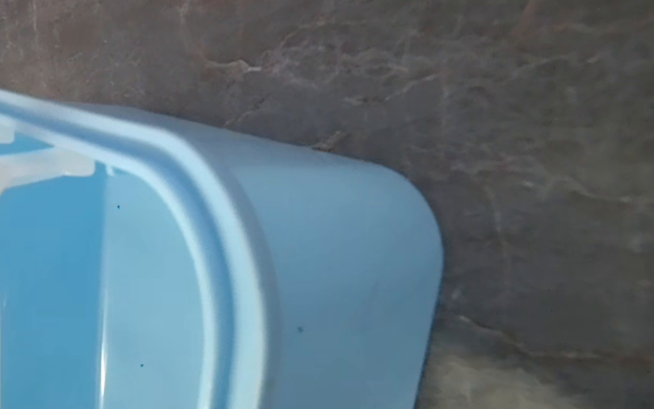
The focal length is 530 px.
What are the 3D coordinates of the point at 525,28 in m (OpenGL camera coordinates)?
(0.035, 0.030, -0.113)

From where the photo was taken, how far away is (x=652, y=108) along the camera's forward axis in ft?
0.338

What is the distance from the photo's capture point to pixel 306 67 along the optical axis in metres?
0.142

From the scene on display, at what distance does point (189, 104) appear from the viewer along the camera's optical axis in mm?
169

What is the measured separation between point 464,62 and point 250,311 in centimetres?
7.3

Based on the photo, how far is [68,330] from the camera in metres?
0.179

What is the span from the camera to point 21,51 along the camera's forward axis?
0.234m

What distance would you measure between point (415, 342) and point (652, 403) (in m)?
0.041

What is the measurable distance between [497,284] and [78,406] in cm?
15.5

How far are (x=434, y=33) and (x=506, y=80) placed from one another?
0.71 inches

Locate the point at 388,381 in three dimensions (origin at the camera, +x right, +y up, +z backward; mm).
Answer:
(12, -36, -118)

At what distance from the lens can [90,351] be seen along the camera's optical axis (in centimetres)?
18.8

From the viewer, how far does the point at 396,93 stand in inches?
5.05

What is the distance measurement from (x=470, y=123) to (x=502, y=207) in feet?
0.057

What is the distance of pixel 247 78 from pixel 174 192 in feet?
0.280

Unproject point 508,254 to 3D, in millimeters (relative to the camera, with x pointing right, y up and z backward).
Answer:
(35, -10, -117)

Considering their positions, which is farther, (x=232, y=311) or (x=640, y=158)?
(x=640, y=158)

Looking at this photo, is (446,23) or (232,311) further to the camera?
(446,23)

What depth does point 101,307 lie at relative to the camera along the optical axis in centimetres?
18.9

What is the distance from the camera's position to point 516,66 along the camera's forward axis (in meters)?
0.114
